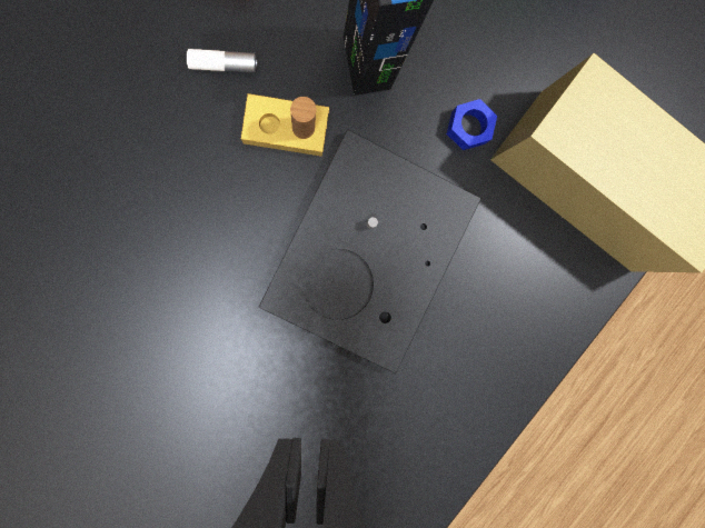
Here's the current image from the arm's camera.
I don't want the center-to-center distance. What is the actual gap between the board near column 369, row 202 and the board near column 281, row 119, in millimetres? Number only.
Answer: 9
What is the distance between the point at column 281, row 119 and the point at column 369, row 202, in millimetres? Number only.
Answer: 90
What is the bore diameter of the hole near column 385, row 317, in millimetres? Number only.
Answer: 9
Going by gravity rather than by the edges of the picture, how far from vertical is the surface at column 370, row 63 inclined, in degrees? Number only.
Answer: 0
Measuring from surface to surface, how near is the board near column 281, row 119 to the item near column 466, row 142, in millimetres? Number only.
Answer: 95
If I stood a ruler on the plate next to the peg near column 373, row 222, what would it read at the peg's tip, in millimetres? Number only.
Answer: 14
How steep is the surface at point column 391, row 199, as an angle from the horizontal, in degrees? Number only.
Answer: 0
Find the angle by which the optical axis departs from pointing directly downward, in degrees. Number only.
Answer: 5
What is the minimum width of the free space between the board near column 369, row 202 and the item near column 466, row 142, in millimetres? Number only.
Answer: 31
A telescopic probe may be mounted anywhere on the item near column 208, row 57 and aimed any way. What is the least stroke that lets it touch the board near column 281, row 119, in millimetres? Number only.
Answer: 19
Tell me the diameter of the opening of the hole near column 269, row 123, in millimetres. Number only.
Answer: 16
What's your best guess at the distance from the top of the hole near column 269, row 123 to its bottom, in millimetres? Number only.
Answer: 10
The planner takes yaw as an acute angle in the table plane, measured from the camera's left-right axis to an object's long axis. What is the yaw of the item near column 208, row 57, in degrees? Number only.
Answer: 2
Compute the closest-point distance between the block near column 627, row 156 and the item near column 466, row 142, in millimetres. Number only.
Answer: 11
